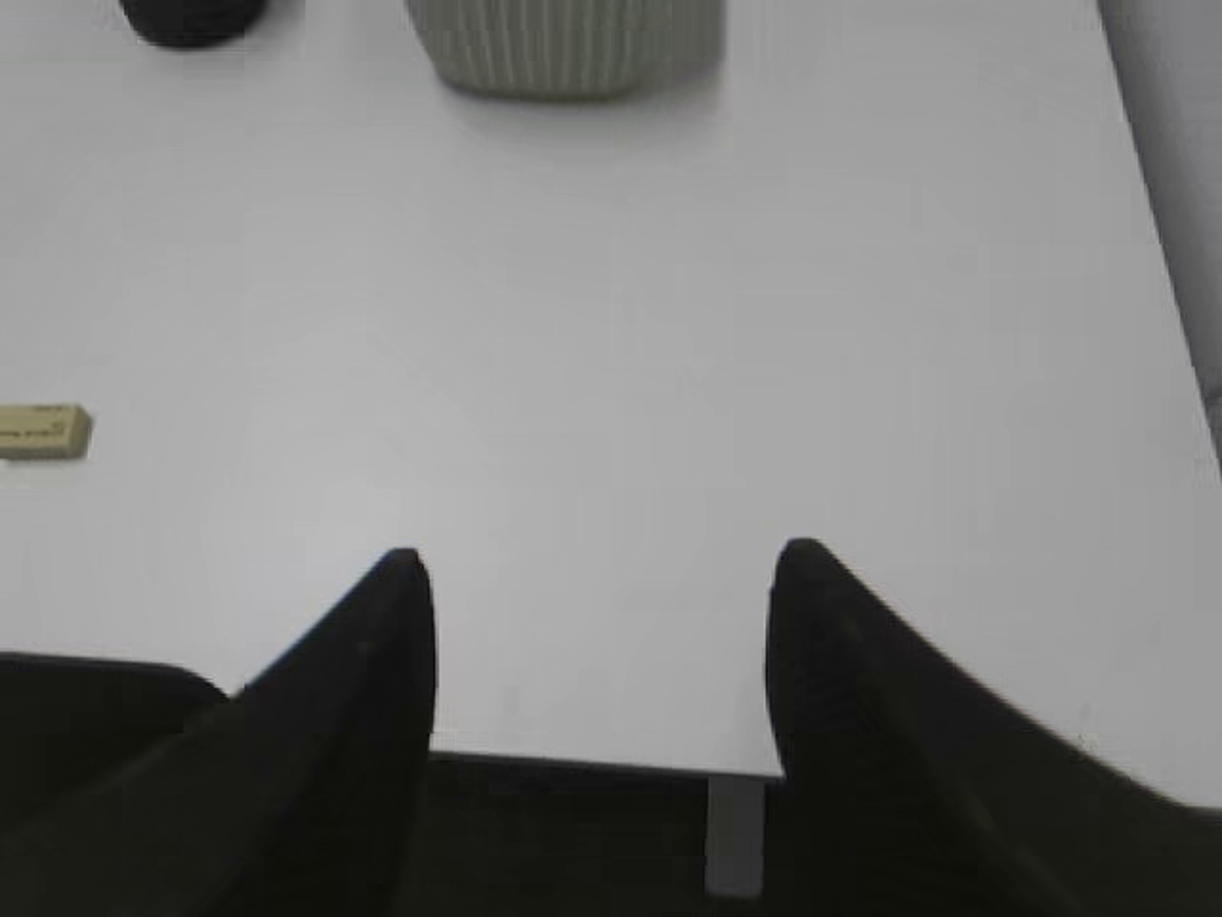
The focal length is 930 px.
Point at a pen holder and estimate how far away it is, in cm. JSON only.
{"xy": [524, 48], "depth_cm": 46.5}
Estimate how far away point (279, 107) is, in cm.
49.6
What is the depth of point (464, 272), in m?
0.452
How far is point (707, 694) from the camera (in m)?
0.363
